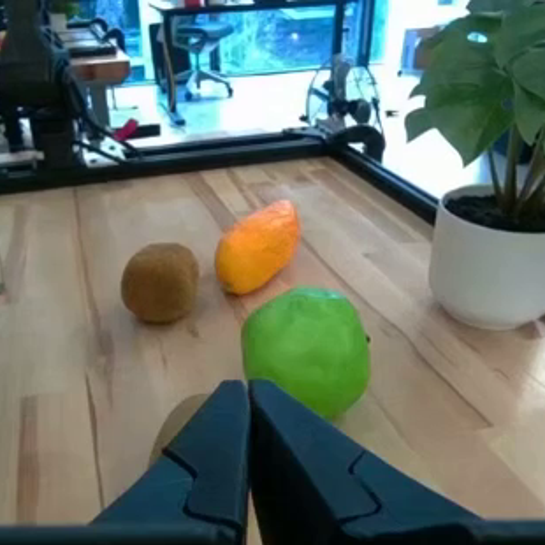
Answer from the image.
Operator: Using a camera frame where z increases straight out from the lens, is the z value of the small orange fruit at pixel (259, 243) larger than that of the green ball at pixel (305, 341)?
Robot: yes
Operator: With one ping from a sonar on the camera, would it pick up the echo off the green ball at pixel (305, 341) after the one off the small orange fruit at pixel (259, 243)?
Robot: no
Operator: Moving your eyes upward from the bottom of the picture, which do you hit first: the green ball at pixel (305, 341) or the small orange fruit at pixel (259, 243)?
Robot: the green ball
